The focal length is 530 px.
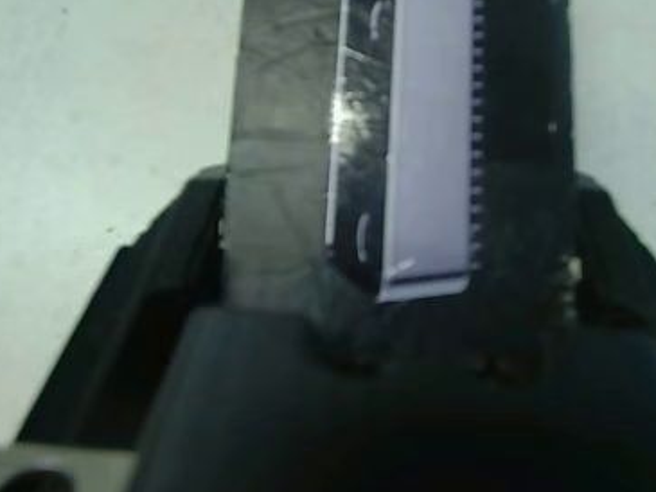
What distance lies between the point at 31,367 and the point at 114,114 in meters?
0.050

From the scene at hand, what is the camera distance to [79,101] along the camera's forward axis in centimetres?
11.2

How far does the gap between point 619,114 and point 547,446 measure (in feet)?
0.335

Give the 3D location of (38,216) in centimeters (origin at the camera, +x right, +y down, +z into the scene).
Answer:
(-5.4, -0.6, 10.5)

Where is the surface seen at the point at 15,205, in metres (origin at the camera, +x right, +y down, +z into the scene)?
(-0.058, -0.008, 0.106)

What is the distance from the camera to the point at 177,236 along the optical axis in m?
0.087

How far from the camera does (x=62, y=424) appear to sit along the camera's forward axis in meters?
0.065

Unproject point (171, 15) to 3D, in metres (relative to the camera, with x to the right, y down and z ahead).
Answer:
(-0.034, -0.051, 0.120)

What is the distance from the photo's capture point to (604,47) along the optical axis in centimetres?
12.5

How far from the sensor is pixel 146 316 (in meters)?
0.076

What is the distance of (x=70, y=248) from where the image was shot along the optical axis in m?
0.104

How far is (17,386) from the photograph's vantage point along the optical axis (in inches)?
3.83

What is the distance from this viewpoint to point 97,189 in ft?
0.353

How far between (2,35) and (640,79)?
145 mm

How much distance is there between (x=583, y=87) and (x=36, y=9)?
12.4cm

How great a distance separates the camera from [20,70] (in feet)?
0.372

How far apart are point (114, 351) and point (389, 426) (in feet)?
0.131
